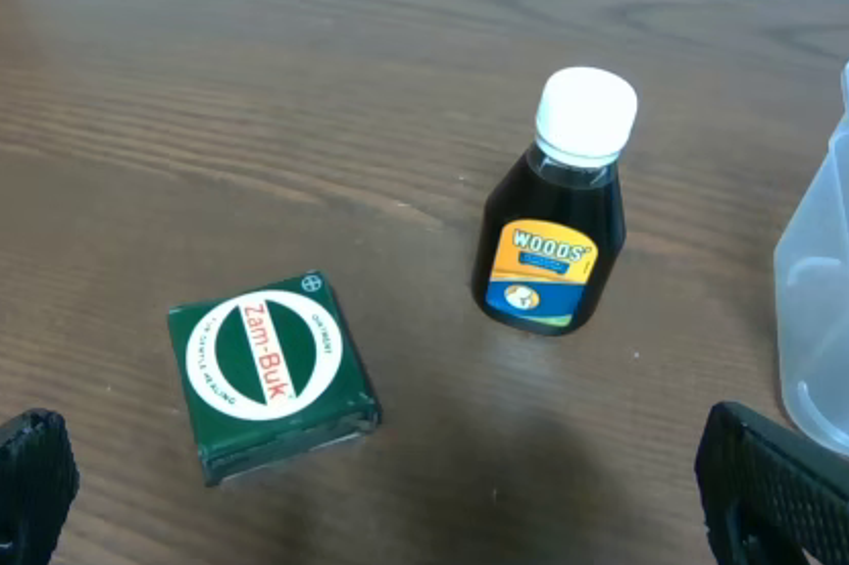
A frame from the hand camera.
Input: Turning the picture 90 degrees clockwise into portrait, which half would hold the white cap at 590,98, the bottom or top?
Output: bottom
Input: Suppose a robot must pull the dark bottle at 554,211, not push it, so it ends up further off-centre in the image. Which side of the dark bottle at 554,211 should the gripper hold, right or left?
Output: right
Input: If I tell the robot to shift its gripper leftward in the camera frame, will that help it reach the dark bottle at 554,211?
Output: no
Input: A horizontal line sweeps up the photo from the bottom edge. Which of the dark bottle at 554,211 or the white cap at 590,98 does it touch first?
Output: the dark bottle
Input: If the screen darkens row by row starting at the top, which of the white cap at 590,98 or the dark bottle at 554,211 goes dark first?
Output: the white cap
